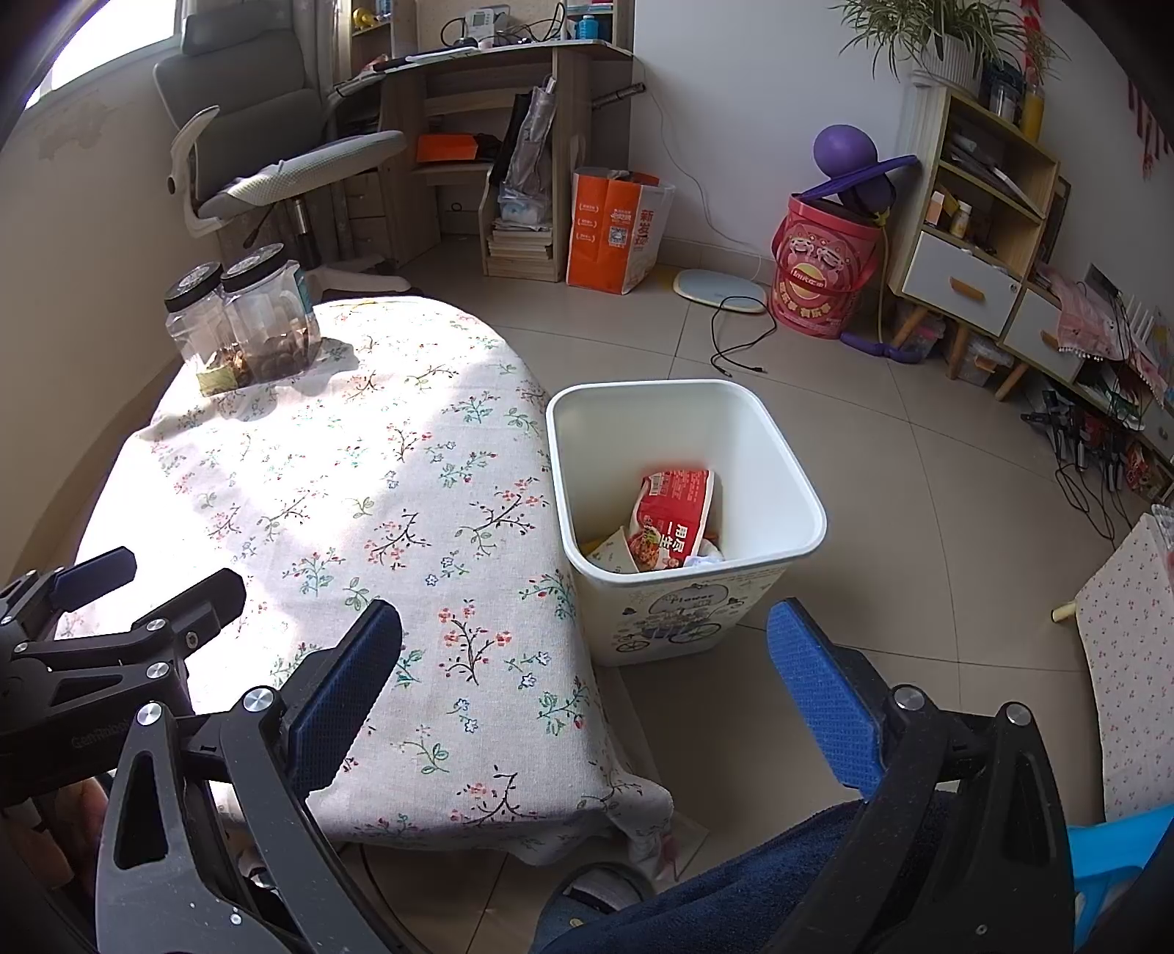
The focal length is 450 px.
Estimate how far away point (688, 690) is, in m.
0.494
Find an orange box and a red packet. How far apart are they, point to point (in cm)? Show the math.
Orange box: at (617, 216), depth ≈ 101.5 cm
Red packet: at (670, 514), depth ≈ 52.7 cm
Gap across the image ≈ 71.1 cm
Depth gap = 101.5 - 52.7 = 48.8 cm
Straight-line distance = √(gap across the image² + depth gap²) = √(71.1² + 48.8²) = 86.2 cm
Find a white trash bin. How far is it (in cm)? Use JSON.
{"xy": [621, 432], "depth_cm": 48.8}
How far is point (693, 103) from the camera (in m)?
0.923
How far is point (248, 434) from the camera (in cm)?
41.0
